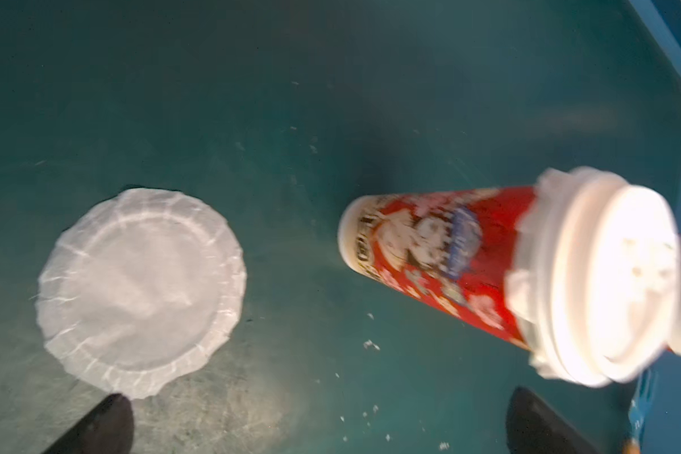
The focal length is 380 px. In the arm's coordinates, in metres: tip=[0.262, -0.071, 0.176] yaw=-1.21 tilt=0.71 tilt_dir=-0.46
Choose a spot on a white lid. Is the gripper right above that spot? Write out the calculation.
White lid: pixel (142, 280)
Going straight down, the gripper lands at: (180, 265)
Gap right in the image ≈ -0.020 m
Gap up in the image ≈ -0.006 m
Image right, in the arm's axes = (cos(yaw), sin(yaw)) = (cos(-1.21), sin(-1.21)) = (0.353, -0.936)
Image up, in the arm's axes = (-sin(yaw), cos(yaw)) = (0.936, 0.353)
Move = gap right · image right + gap up · image up = -0.020 · (0.353, -0.936) + (-0.006) · (0.936, 0.353) = (-0.013, 0.017) m
Goal = tip + move = (0.262, -0.071) + (-0.013, 0.017) = (0.249, -0.054) m
Distance to move = √((-0.013)² + 0.017²) = 0.021 m
Lined up (within 0.02 m)? 0.021 ≥ 0.02, so no
